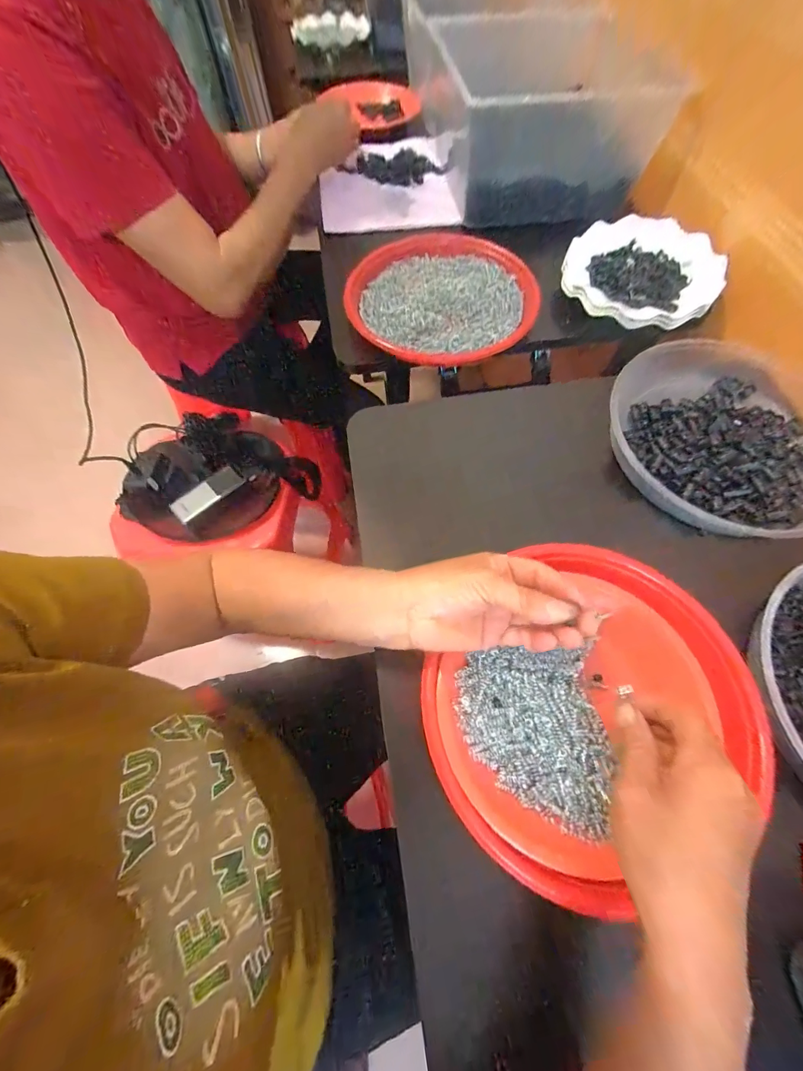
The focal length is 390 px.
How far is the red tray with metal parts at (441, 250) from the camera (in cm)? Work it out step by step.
Endpoints: (343, 298), (541, 298)
Physical size ~ 25.4 cm
Size in pixels = 541 - 343 = 198 px
Depth = focal length * physical size / size in pixels = 390 * 25.4 / 198 = 50.0 cm
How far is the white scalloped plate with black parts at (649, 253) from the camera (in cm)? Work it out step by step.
Endpoints: (561, 270), (727, 270)
Physical size ~ 21.3 cm
Size in pixels = 727 - 561 = 166 px
Depth = focal length * physical size / size in pixels = 390 * 21.3 / 166 = 50.0 cm
